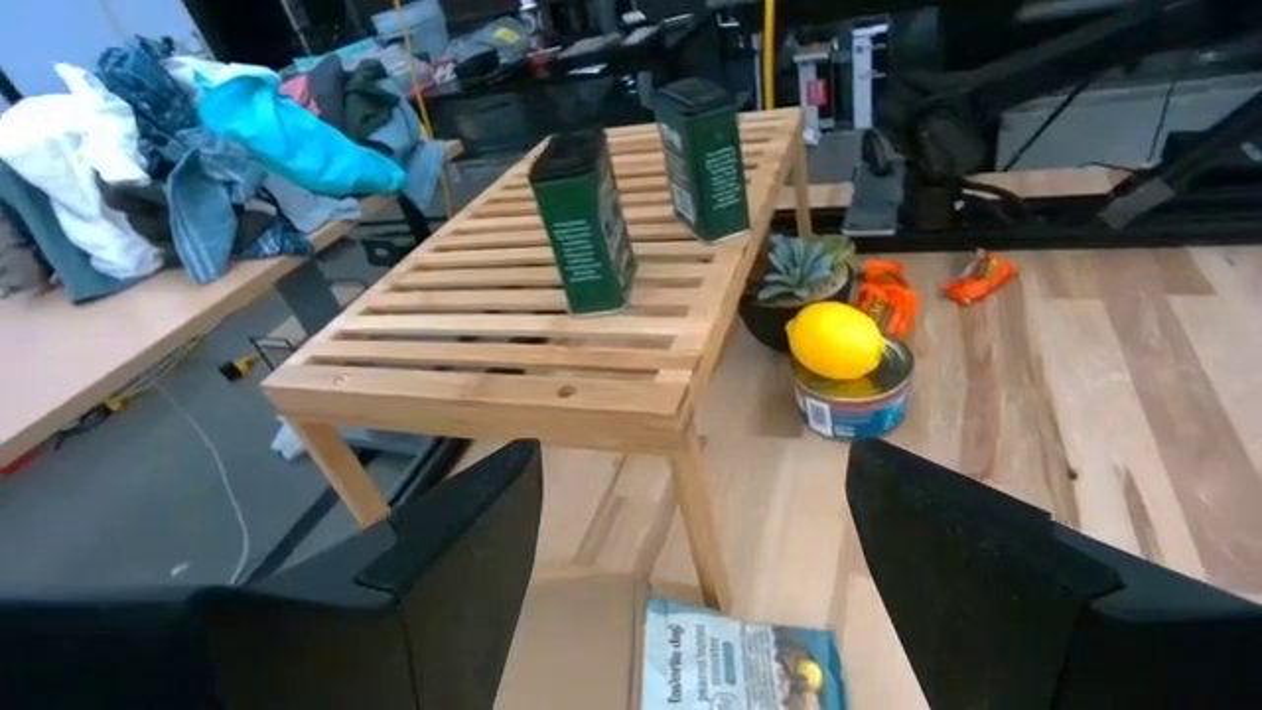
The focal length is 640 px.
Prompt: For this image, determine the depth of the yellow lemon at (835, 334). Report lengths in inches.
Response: 17.4

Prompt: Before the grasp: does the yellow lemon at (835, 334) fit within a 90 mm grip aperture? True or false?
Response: true

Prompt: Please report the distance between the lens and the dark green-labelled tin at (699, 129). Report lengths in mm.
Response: 351

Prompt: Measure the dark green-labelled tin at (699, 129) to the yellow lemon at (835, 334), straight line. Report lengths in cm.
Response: 17.5

